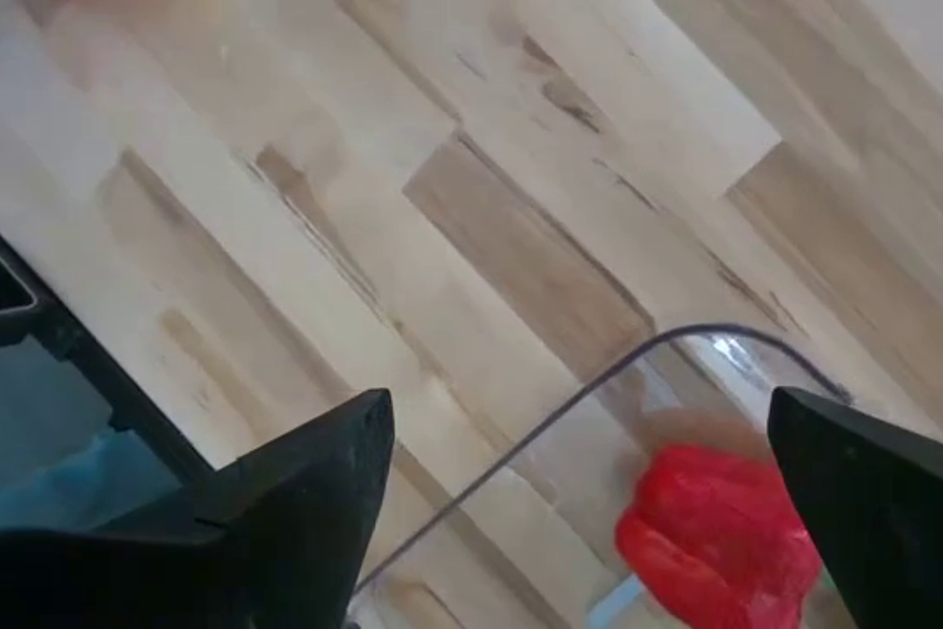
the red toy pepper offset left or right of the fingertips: Right 5 centimetres
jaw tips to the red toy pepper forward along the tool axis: 7 centimetres
